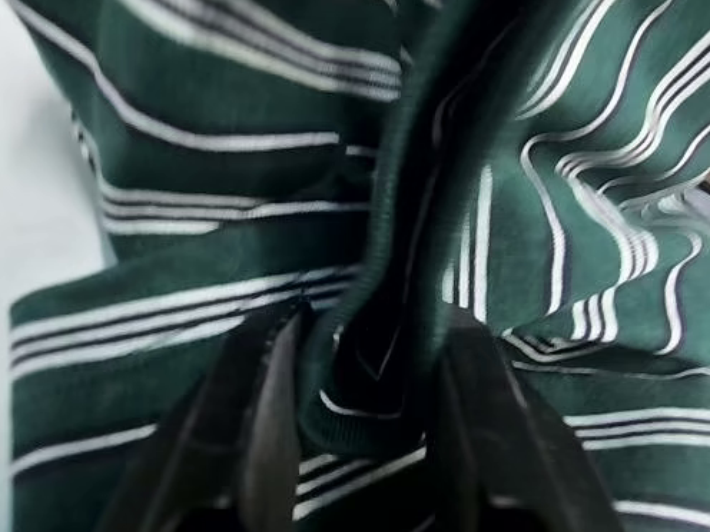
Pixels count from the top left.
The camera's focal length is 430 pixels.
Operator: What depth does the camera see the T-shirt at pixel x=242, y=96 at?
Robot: I'd estimate 9.3 cm.
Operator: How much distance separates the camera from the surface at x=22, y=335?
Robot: Roughly 8.2 cm.
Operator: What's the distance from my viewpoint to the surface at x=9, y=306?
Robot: The depth is 8.7 cm.
